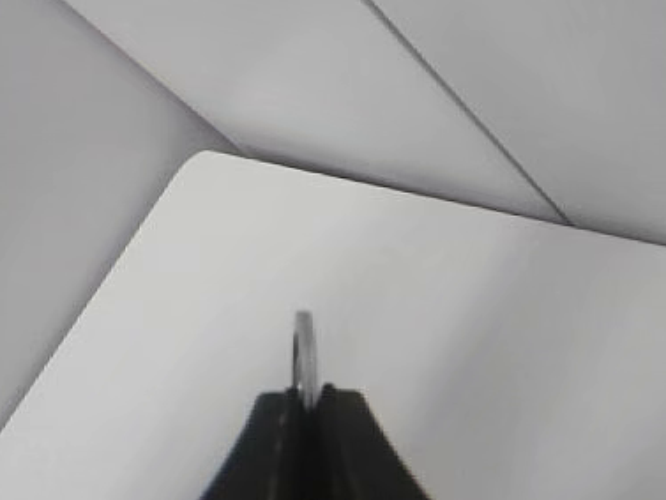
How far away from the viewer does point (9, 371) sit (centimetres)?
71.1 cm
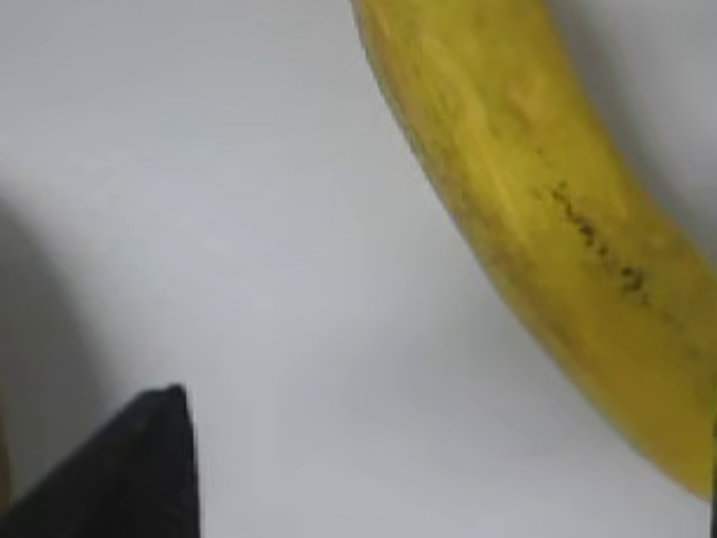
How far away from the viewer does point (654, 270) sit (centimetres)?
21.3 cm
